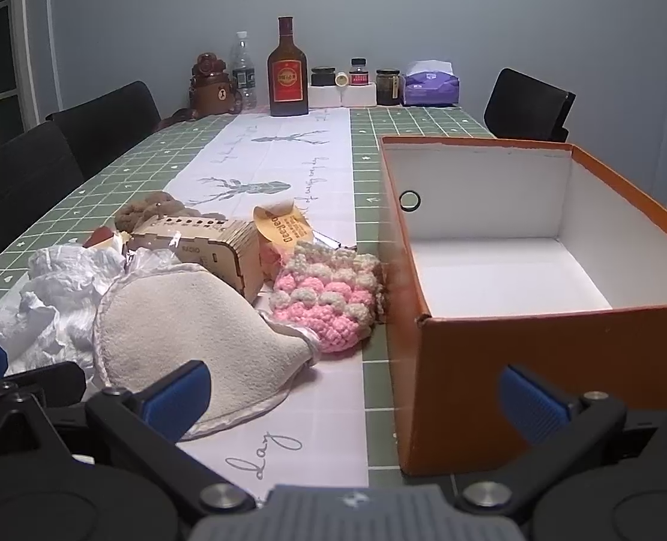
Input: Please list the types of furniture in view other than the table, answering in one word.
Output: Chairs
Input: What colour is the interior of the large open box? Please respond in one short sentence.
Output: The interior of the box is white.
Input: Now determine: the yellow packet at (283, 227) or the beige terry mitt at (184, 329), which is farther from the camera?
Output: The yellow packet
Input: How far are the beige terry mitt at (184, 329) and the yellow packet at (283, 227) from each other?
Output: 151mm
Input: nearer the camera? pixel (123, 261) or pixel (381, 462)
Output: Pixel (381, 462)
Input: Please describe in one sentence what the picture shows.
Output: The picture shows a long table with a green grid-patterned covering and a white runner, on which an open box, a beige mitt, a pink and cream knitted item, crumpled white material and a small wooden box sit in front of the gripper, with bottles and jars at the far end.
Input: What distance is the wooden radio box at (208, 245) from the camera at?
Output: 338mm
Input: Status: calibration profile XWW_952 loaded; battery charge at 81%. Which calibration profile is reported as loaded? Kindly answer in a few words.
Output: Calibration profile XWW_952
